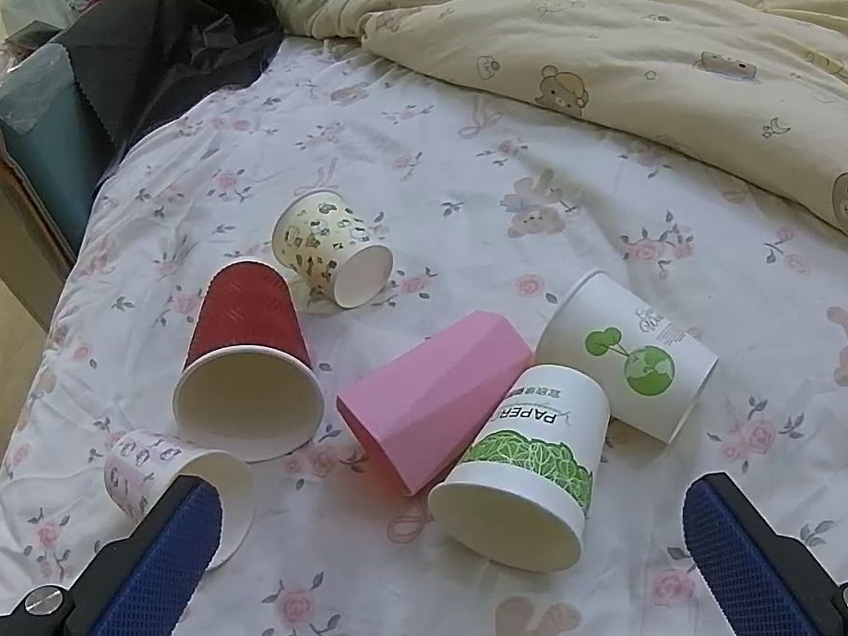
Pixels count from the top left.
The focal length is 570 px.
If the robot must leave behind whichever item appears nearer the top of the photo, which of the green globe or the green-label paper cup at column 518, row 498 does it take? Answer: the green-label paper cup
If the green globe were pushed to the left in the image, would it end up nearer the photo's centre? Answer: yes
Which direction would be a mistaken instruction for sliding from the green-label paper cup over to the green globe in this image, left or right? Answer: left
